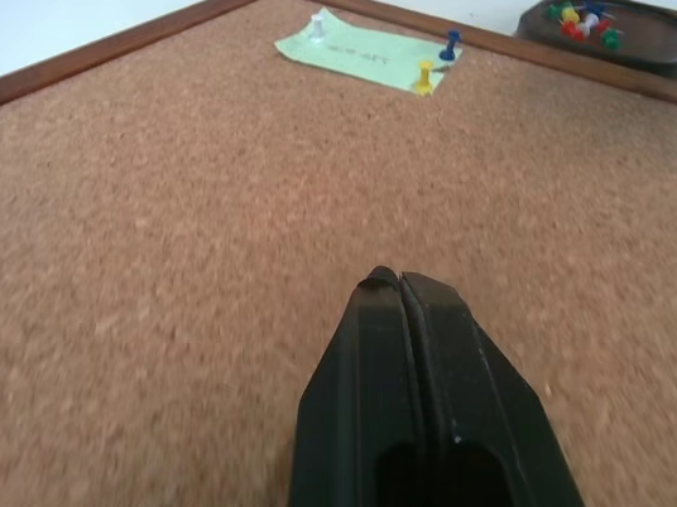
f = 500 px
I want to know how far pixel 161,360 is from the camera. In metres, please.
I'd estimate 0.113 m.
Pixel 595,486 is how far from the camera? In metres, please.
0.094 m, roughly.
what depth is pixel 375,107 at
In metres, please.
Its depth is about 0.193 m.
If you measured straight from pixel 161,360 to pixel 609,211 with a ruler, what would you get? In metres, please.
0.134 m or so.
Pixel 393,151 vs pixel 229,217, which is nearer the lens?
Pixel 229,217 is nearer the lens.
